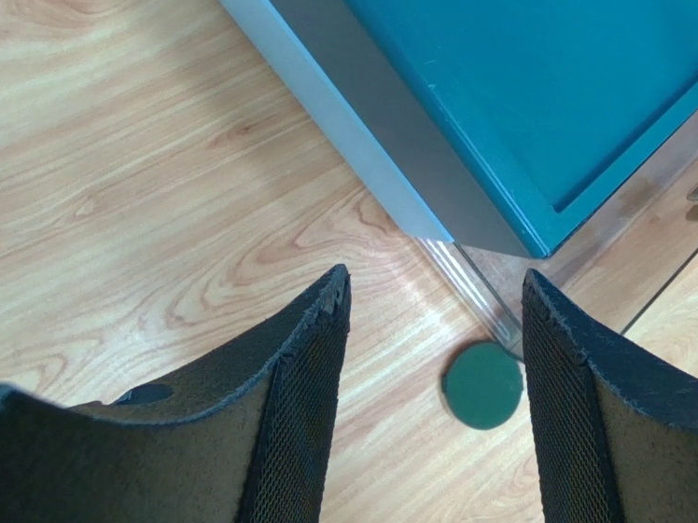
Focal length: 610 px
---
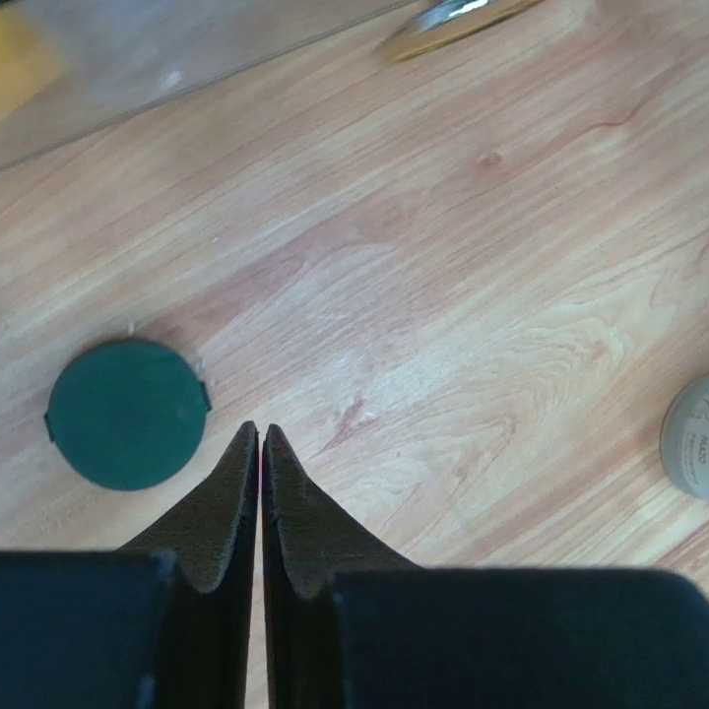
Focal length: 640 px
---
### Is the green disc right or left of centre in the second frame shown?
Left

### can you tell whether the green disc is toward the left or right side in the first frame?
Right

